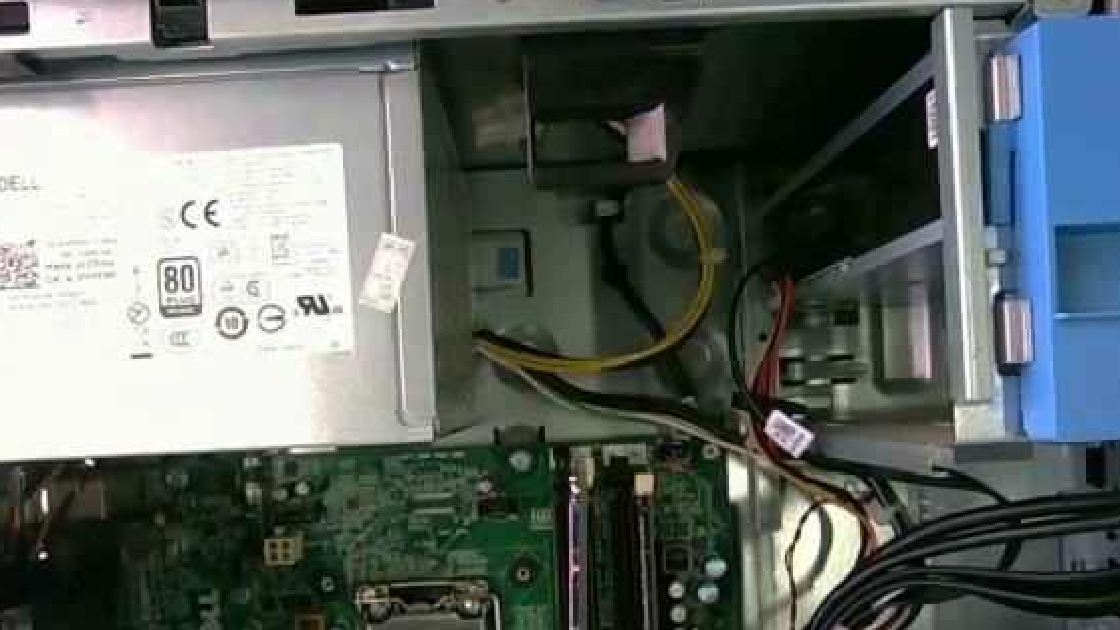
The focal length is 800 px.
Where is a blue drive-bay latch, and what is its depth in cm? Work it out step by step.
Pixel: (1094, 136)
Edge pixels: (1086, 19), (1086, 441)
Apparent size = 441 - 19 = 422 px
Actual size ~ 8.0 cm
Distance = focal length * actual size / apparent size = 800 * 8.0 / 422 = 15.2 cm
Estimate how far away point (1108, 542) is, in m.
0.310
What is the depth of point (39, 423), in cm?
16.5
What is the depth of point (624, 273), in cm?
31.2
